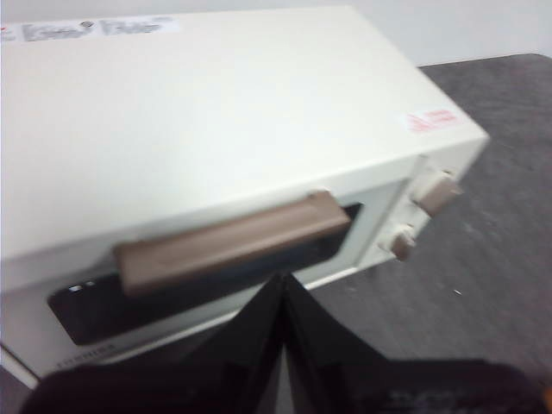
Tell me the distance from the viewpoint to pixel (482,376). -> 5.4 cm
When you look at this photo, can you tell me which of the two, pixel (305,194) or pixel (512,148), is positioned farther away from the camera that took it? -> pixel (512,148)
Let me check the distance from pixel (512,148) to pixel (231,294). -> 55.5 cm
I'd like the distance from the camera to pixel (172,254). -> 21.0 cm
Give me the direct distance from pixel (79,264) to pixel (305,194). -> 13.5 cm
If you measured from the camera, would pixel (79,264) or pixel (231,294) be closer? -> pixel (79,264)
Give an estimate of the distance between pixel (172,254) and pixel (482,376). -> 17.9 cm
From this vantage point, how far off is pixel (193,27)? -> 33.9 cm
